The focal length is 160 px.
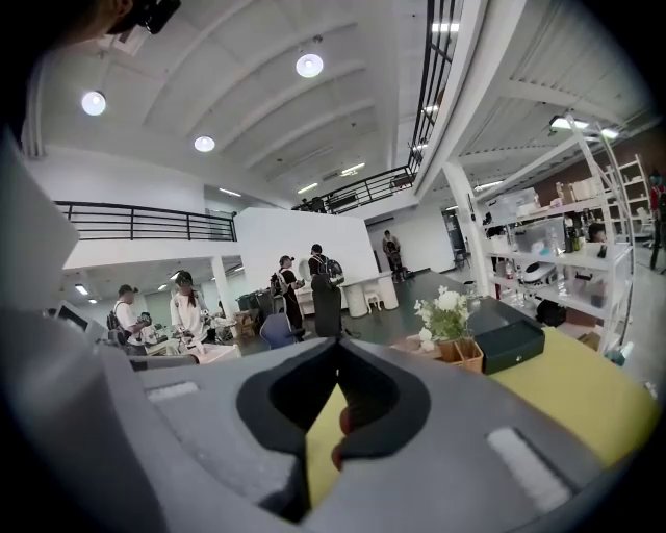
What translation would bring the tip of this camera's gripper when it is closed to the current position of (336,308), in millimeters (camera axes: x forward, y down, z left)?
(1279, 365, -3)

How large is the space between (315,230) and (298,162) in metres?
4.19

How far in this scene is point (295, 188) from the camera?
24.840ft

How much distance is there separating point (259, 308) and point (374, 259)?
119.77 inches

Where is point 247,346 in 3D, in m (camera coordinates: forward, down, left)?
(2.910, 1.818, 1.947)

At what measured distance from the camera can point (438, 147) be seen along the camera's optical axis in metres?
2.07

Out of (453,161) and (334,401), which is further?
(453,161)

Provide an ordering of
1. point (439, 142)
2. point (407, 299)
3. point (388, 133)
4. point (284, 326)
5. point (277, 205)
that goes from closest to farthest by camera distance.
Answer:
point (284, 326) < point (439, 142) < point (407, 299) < point (388, 133) < point (277, 205)

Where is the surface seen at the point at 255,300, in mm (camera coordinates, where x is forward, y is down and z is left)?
(3753, 985, 2110)

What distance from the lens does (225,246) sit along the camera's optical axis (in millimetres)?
4140

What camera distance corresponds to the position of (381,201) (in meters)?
4.69

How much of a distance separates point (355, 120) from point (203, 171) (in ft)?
17.75

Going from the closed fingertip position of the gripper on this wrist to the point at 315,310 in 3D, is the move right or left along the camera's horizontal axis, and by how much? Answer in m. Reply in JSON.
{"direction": "left", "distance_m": 0.224}

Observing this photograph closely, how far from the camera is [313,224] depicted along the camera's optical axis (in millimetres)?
3811

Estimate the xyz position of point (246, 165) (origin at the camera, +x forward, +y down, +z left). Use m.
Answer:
(5.171, -3.867, 3.612)

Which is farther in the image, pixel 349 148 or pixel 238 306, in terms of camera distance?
pixel 349 148

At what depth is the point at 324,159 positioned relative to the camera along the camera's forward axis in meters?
6.19

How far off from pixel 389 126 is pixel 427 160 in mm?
3007

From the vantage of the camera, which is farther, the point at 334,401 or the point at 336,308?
the point at 336,308

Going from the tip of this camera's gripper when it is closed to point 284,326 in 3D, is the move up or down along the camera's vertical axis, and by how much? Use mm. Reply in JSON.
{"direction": "down", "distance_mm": 661}

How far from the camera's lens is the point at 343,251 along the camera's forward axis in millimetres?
3603

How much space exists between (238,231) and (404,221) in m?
5.63

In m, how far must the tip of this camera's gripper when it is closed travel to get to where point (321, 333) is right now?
1.60

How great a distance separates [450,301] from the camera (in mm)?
378

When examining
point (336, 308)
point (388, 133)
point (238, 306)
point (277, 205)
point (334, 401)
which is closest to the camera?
point (334, 401)

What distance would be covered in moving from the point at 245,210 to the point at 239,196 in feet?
5.75

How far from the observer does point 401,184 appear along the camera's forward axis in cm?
480.2
